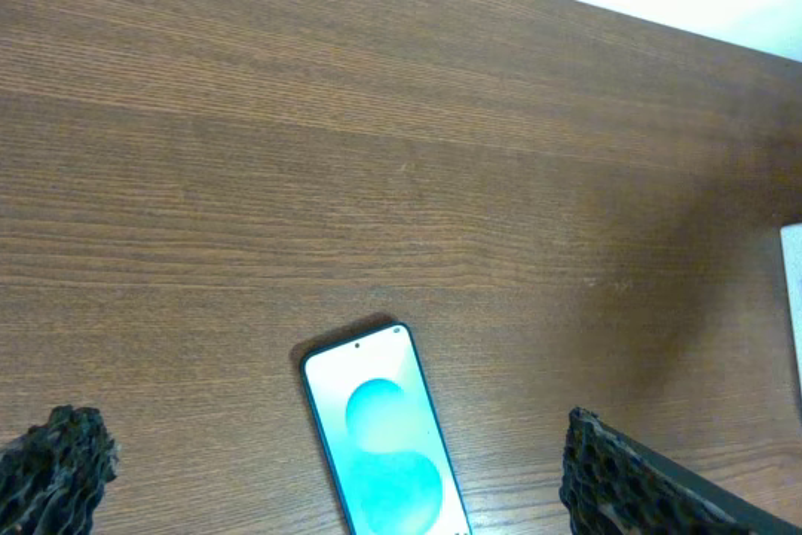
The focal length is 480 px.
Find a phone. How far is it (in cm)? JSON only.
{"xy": [372, 407], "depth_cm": 29.7}
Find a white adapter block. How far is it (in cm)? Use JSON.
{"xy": [798, 235], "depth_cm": 47.4}
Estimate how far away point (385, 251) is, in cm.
32.5
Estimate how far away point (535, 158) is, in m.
0.382
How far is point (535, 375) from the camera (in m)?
0.355
